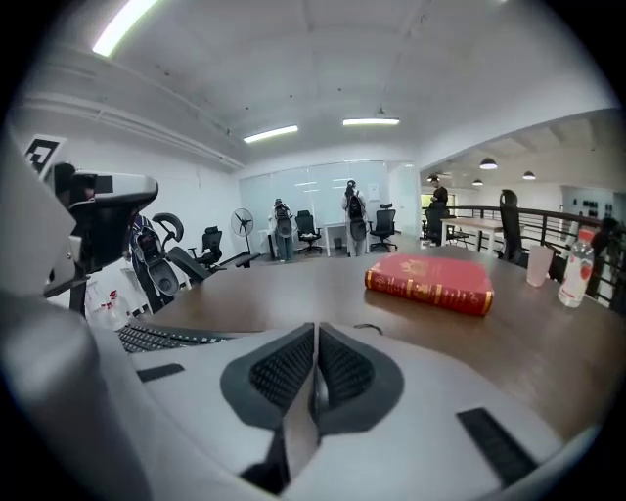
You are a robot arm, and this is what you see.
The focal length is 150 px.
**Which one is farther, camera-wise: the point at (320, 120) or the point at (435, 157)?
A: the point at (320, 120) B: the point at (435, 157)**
A

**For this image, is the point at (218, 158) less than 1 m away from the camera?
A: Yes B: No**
B

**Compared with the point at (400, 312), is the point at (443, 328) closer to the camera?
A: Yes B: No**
A

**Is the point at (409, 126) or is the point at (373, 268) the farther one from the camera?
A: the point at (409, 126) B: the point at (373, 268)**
A

